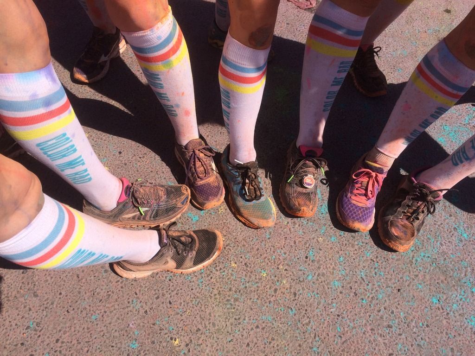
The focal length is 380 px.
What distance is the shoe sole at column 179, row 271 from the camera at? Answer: 99.1cm
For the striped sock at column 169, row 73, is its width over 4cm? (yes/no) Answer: yes
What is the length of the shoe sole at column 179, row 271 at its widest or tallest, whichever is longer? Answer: 26.0cm
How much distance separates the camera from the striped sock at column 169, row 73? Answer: 88.7cm
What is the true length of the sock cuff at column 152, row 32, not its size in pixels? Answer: 11.1cm
